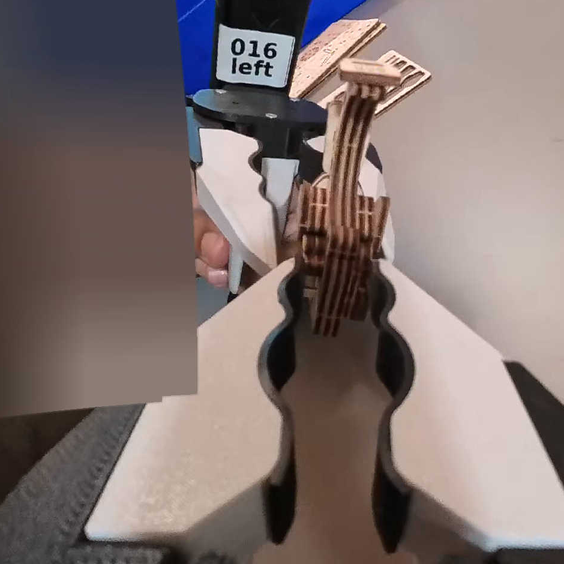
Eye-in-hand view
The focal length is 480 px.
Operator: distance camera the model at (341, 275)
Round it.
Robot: 6 in
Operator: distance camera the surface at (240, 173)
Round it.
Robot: 8 in
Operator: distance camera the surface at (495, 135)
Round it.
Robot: 11 in
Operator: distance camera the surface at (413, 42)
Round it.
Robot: 17 in
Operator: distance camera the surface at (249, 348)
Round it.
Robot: 4 in
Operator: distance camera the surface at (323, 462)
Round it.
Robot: 8 in
